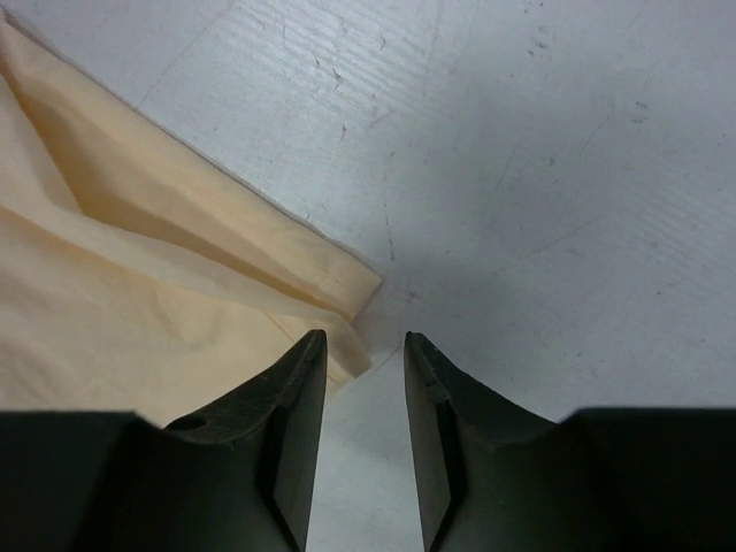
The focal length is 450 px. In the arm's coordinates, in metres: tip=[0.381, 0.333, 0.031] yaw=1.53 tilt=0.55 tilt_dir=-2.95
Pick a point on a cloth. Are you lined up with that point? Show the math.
Cloth: at (156, 284)
Spot straight below the gripper: (367, 302)
Offset right in the picture ≈ -0.080 m
Offset up in the picture ≈ 0.006 m
Picture right, in the arm's axes = (cos(yaw), sin(yaw)) = (cos(1.53), sin(1.53)) = (0.041, 0.999)
Picture up, in the arm's axes = (-sin(yaw), cos(yaw)) = (-0.999, 0.041)
Move = offset right × picture right + offset up × picture up = -0.080 × (0.041, 0.999) + 0.006 × (-0.999, 0.041) = (-0.009, -0.080) m
Target = tip + move = (0.381, 0.333) + (-0.009, -0.080) = (0.372, 0.253) m
Distance to move = √((-0.009)² + (-0.080)²) = 0.081 m
Lined up (within 0.02 m)? 0.081 ≥ 0.02, so no
